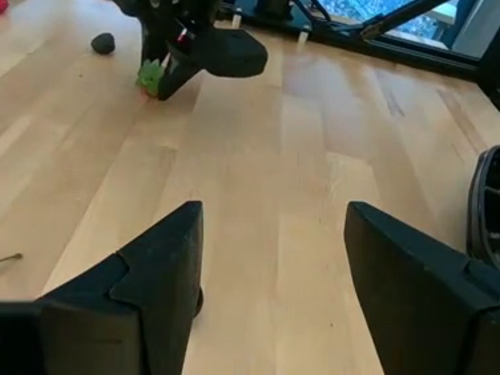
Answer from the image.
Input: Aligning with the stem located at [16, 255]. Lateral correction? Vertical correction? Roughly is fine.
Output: 14 centimeters left, 10 centimeters down
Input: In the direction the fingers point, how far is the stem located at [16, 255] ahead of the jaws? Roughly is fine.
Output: around 13 centimeters
